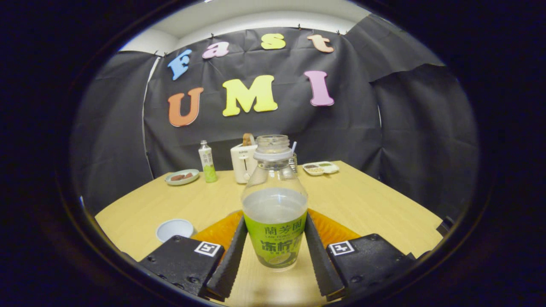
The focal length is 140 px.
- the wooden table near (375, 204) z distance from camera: 11.5 inches
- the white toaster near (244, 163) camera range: 20.5 inches
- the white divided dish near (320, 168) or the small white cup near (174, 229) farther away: the white divided dish
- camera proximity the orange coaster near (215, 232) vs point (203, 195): the orange coaster near (215, 232)
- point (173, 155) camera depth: 31.2 inches
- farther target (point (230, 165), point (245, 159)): point (230, 165)
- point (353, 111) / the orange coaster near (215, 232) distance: 37.2 inches
